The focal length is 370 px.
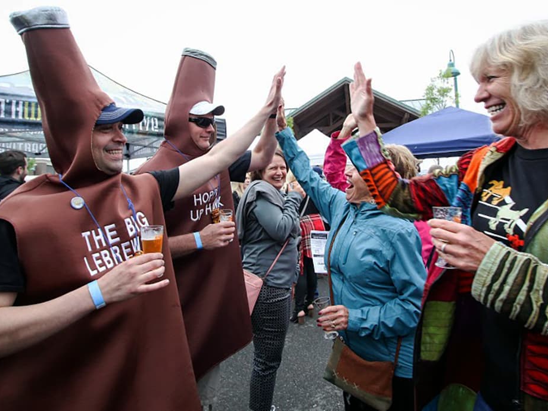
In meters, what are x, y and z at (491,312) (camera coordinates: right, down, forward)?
(0.83, 0.41, 1.37)

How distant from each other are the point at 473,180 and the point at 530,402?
2.72 ft

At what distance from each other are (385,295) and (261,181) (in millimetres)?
1700

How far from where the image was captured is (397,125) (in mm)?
12878

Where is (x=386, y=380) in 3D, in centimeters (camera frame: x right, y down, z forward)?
(65, 100, 210)

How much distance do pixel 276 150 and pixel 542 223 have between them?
2.71 m

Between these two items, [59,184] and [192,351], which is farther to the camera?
[192,351]

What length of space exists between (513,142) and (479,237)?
0.56 meters

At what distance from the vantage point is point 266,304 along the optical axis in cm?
324

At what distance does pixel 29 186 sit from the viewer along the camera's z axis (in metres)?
1.63

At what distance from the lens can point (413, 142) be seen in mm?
6620

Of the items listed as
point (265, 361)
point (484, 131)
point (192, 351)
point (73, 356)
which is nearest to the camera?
point (73, 356)

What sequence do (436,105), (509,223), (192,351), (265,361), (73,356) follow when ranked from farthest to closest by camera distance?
(436,105)
(265,361)
(192,351)
(73,356)
(509,223)

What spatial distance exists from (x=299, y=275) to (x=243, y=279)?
10.3ft

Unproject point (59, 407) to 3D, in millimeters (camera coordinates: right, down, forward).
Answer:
(-812, 767, 1496)

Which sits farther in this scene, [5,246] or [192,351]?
[192,351]

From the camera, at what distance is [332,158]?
3749 millimetres

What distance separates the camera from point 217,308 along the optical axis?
2544 millimetres

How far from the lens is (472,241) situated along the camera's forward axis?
1.14m

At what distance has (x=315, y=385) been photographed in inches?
160

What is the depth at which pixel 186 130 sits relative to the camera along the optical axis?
108 inches

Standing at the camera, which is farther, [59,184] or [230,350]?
[230,350]

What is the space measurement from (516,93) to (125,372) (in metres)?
1.87
